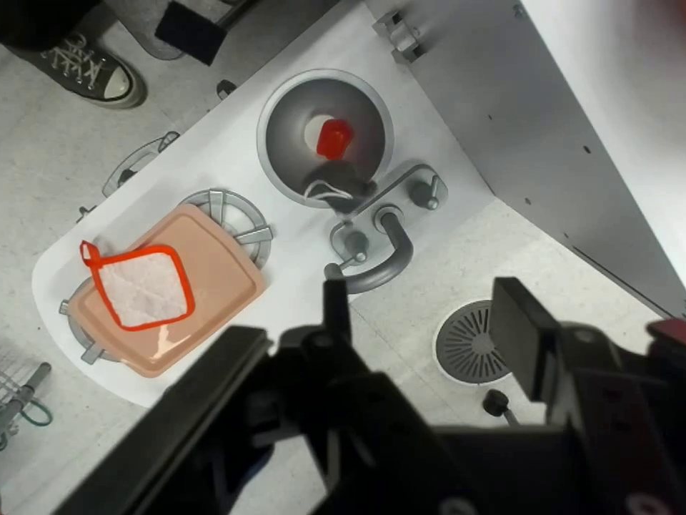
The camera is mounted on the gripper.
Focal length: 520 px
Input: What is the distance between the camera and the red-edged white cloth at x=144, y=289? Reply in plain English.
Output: Close to 0.64 m.
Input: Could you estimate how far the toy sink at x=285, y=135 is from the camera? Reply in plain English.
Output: The toy sink at x=285, y=135 sits about 0.64 m away.
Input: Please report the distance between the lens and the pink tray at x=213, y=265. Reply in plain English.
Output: Roughly 0.64 m from the viewpoint.
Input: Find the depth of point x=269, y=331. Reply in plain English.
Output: The depth is 0.70 m.
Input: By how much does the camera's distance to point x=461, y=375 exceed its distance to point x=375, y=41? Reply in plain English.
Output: Around 0.64 m, I think.
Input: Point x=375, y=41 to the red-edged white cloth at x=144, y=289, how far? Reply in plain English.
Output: 0.40 m or so.
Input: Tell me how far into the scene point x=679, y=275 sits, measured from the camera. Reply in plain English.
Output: It's roughly 0.28 m from the lens.
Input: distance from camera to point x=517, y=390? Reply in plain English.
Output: Close to 1.25 m.
